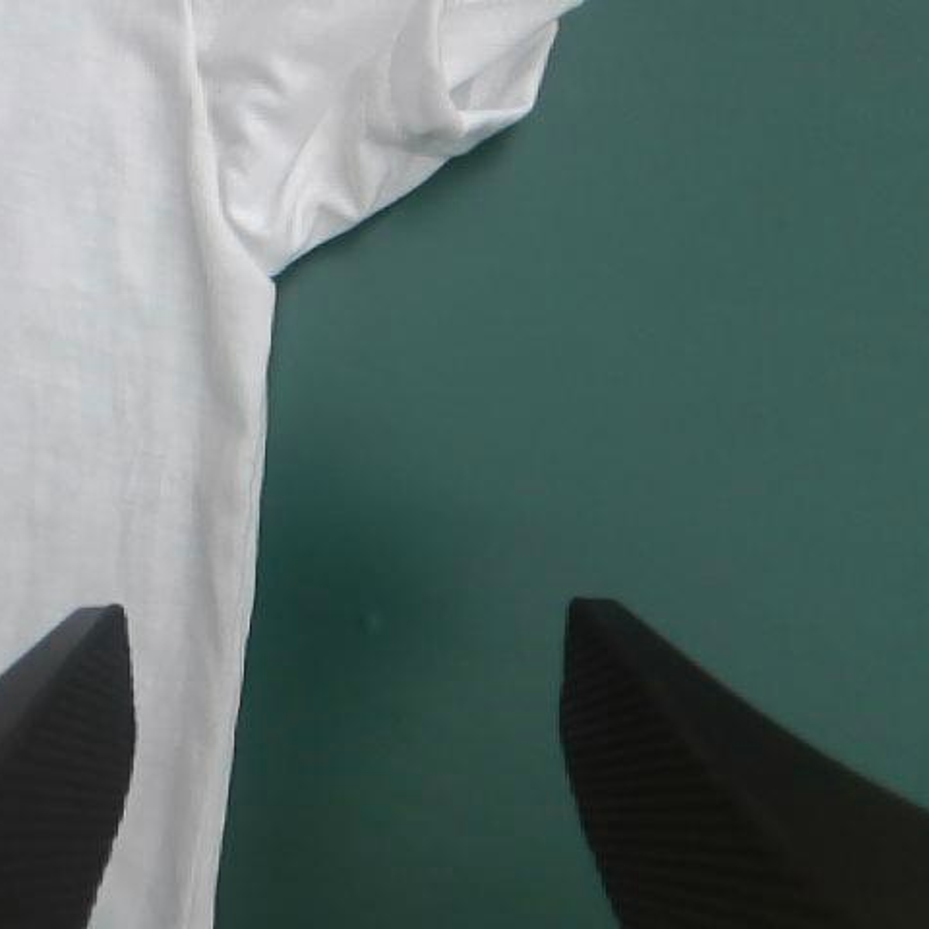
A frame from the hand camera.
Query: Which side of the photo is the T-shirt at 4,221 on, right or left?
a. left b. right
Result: a. left
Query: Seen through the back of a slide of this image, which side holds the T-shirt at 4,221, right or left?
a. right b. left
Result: a. right
